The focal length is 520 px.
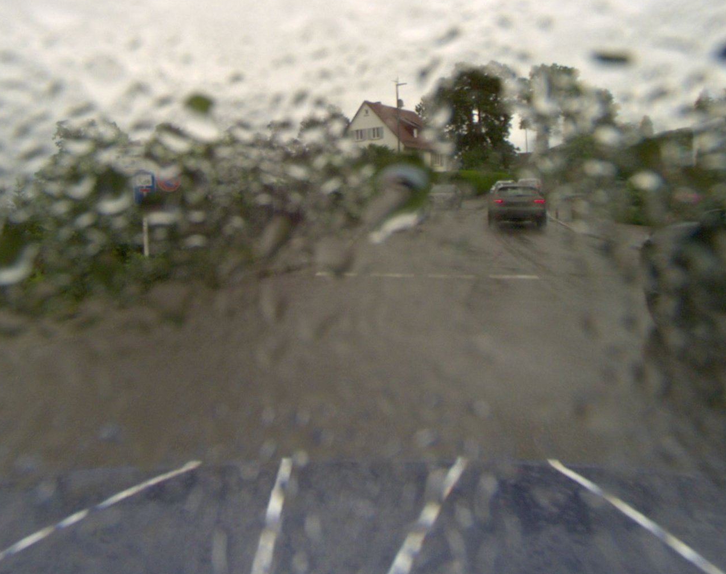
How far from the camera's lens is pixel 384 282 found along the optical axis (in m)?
9.48

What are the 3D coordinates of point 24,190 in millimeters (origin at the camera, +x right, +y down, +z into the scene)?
(-42166, -11505, 58160)

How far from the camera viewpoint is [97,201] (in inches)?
363

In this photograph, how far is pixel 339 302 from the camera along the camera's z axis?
26.3 feet

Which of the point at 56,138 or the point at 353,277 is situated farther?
the point at 56,138

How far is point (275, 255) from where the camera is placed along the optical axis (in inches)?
492

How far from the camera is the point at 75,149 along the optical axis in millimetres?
68744

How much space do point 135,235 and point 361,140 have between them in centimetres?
4695

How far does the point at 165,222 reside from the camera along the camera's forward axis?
9.66 m

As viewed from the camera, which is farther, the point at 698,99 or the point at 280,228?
the point at 698,99

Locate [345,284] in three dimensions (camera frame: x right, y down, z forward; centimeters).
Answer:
(-37, -6, 945)

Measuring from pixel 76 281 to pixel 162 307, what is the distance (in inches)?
84.5

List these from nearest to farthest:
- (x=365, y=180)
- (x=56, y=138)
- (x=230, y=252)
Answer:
(x=230, y=252)
(x=365, y=180)
(x=56, y=138)

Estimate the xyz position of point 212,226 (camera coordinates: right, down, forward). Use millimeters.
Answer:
(-3107, -1199, 10197)

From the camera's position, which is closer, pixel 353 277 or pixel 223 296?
pixel 223 296

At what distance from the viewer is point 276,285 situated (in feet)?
31.2

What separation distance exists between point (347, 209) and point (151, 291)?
12.6 metres

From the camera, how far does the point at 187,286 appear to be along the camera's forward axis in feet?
29.3

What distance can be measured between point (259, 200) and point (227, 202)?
1.99 m

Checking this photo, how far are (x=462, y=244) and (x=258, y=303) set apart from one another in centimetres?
848

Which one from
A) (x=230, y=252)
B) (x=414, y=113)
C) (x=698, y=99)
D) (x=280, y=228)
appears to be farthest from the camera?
(x=698, y=99)

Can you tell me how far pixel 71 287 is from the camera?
9.61 m

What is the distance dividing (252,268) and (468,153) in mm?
70132
